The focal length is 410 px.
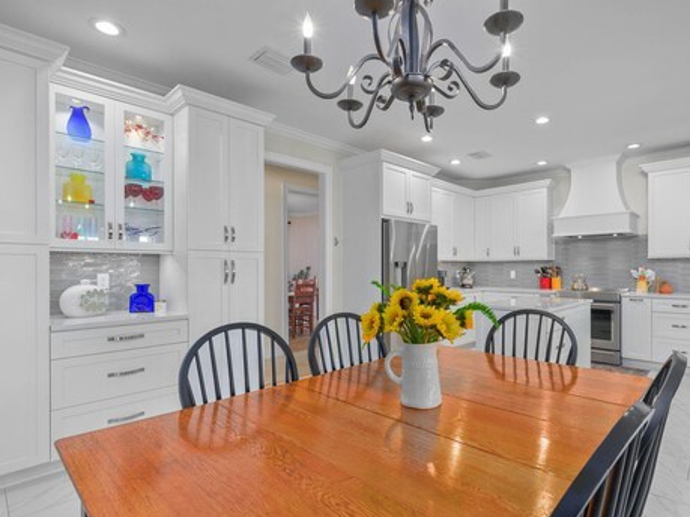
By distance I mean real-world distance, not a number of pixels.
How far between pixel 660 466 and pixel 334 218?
3441 mm

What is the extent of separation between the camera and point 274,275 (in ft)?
17.4

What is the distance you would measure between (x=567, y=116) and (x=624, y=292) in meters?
2.28

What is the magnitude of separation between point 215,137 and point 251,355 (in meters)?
1.63

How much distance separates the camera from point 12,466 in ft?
7.50

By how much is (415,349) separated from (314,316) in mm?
5351

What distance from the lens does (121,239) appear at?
115 inches

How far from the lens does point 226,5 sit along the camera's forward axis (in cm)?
225

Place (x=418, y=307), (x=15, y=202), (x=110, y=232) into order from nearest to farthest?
(x=418, y=307) → (x=15, y=202) → (x=110, y=232)

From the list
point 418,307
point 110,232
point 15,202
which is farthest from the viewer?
point 110,232

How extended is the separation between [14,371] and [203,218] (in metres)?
1.35

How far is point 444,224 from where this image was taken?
17.9 feet

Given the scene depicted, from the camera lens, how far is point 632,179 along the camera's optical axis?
4.71 metres

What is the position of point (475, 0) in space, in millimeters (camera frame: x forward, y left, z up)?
(2086, -684, 1327)

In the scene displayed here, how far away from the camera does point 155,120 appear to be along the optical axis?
10.3 ft

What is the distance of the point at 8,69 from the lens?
2343mm

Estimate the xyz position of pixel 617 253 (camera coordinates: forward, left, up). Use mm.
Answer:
(4881, -3469, 65)

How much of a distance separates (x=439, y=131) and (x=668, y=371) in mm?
3545

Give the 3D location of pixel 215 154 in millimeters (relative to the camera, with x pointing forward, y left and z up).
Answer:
(3114, 920, 756)

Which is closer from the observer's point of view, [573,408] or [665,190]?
[573,408]

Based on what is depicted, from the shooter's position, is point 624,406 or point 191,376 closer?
point 624,406

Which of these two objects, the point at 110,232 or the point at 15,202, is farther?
the point at 110,232

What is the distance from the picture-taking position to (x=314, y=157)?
14.4ft
